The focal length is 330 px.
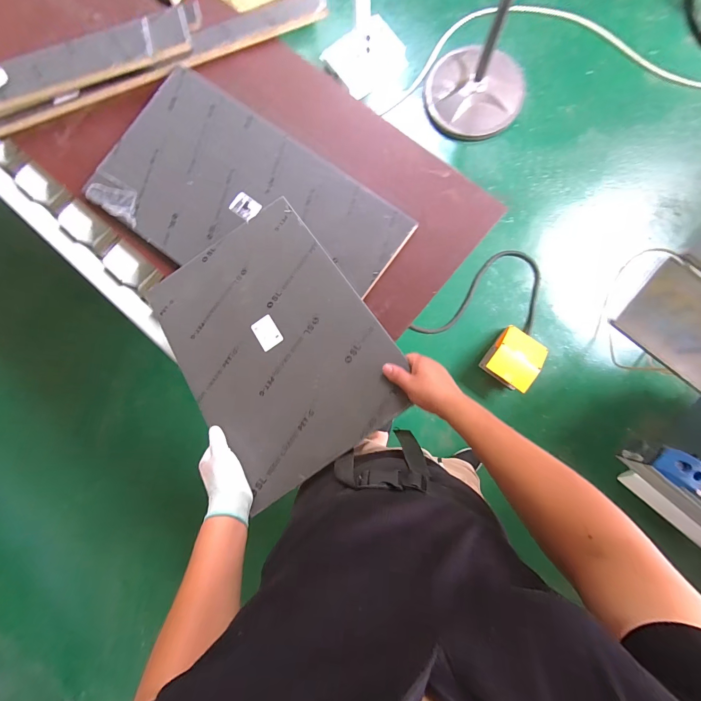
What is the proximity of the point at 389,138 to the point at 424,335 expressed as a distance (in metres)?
0.797

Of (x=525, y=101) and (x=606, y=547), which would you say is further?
(x=525, y=101)

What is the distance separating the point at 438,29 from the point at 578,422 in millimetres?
1875

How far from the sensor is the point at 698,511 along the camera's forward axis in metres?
0.528

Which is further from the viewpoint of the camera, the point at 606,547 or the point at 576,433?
the point at 576,433

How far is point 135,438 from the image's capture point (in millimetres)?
1644

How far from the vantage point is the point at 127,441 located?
64.19 inches

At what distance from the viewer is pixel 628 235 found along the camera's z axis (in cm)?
150.0

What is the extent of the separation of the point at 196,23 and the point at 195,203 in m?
0.431

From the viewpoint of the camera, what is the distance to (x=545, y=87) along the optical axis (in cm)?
150.5

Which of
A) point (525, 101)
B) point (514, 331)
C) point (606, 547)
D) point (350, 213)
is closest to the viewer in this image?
point (606, 547)

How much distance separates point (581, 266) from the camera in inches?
61.45

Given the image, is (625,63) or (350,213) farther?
(625,63)

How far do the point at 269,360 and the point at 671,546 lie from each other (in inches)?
67.30

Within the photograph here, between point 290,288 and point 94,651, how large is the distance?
1.939 m

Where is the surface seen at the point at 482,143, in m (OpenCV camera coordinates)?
(0.597, -0.939, 1.506)

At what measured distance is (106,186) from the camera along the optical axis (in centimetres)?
76.2

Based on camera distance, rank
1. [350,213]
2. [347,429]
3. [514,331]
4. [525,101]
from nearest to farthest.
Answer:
[347,429] → [350,213] → [514,331] → [525,101]

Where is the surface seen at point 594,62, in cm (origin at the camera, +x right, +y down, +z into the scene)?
(106.4, -125.5, 145.1)

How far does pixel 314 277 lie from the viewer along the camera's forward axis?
2.054 ft

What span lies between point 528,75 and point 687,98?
0.643m

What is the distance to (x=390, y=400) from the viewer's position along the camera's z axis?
54.2 centimetres

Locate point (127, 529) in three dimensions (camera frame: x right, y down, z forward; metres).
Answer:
(-1.111, 0.891, 1.654)
